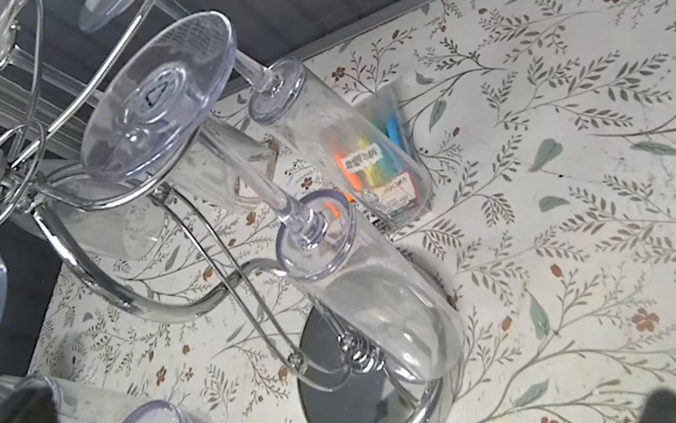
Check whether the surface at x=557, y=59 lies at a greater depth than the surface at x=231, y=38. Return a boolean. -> True
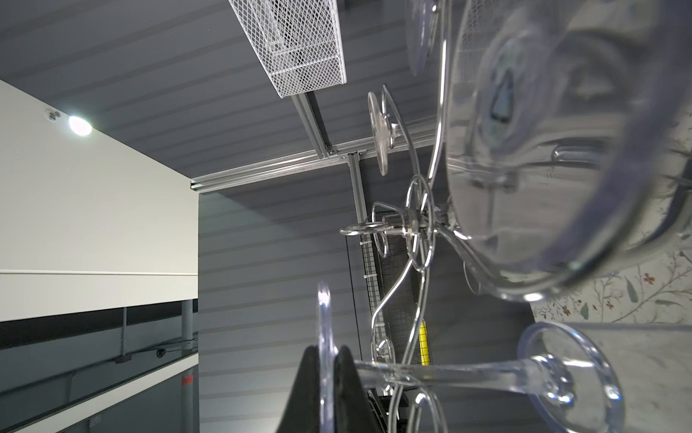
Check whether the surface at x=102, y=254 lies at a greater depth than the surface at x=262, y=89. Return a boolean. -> True
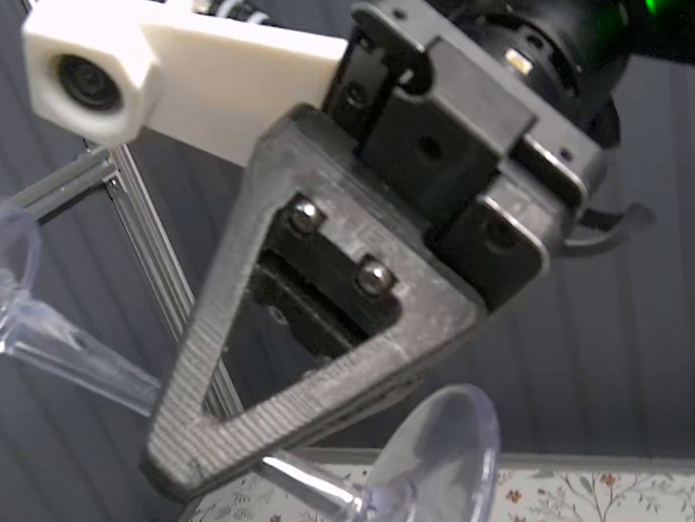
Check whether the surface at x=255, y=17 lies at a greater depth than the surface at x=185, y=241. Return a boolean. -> False
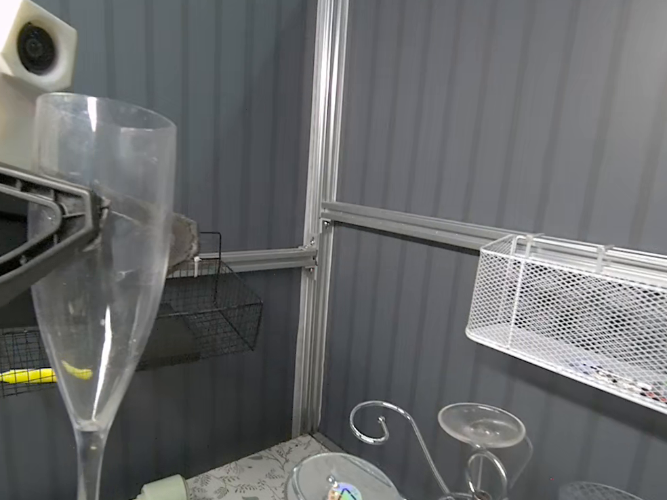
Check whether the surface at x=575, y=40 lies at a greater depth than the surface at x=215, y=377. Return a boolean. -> False
